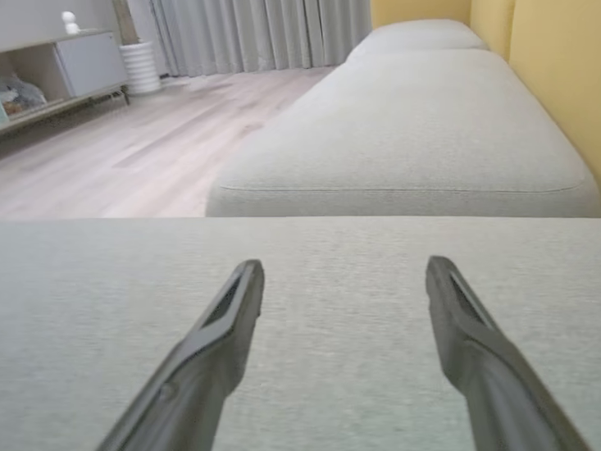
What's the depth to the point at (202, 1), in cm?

~356.8cm

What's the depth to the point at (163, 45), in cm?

~383.5cm

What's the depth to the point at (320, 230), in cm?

~36.4cm

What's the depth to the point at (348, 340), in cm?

~23.2cm

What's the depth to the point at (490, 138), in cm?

~56.9cm

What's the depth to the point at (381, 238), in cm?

~33.9cm

